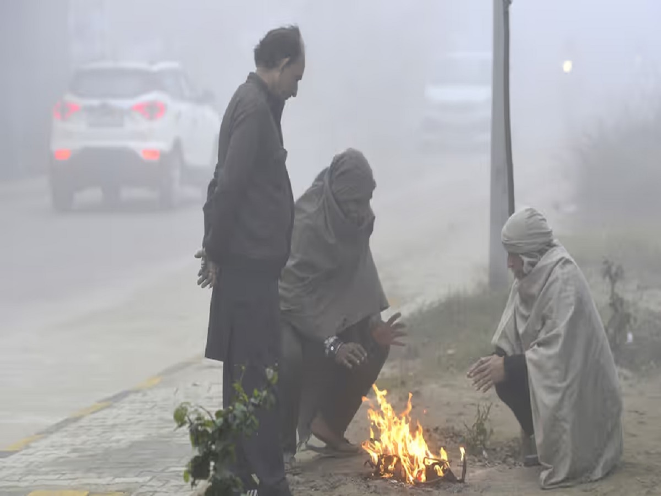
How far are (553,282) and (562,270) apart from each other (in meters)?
0.07

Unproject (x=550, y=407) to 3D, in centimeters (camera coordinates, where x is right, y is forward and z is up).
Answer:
(90, 1023, -65)

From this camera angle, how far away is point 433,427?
508 inches

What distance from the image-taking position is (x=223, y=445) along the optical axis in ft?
21.0

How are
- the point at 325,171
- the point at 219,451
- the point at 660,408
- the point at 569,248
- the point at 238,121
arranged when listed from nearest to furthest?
the point at 219,451 < the point at 238,121 < the point at 325,171 < the point at 660,408 < the point at 569,248

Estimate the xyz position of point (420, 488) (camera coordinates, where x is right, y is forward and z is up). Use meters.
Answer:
(0.37, 10.29, -0.99)

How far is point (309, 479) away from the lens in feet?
35.5

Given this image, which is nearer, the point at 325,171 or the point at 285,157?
the point at 285,157

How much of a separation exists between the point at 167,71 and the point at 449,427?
78.1ft

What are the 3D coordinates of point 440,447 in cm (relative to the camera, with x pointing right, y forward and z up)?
(53, 1191, -95)

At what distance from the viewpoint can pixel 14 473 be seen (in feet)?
38.2

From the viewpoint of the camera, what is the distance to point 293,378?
1096cm

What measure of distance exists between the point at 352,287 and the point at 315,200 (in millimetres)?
433

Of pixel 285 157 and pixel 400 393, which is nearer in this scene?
pixel 285 157

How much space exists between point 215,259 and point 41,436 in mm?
4426

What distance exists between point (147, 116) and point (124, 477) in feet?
76.3

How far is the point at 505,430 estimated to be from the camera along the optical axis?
42.0 feet

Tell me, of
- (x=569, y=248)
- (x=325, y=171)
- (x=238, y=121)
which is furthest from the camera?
(x=569, y=248)

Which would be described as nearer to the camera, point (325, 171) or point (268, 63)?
point (268, 63)

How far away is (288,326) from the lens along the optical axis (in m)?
11.1

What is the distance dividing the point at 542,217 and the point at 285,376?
1.32 metres

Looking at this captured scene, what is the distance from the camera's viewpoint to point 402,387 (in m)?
15.2

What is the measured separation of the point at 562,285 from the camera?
10.3 meters
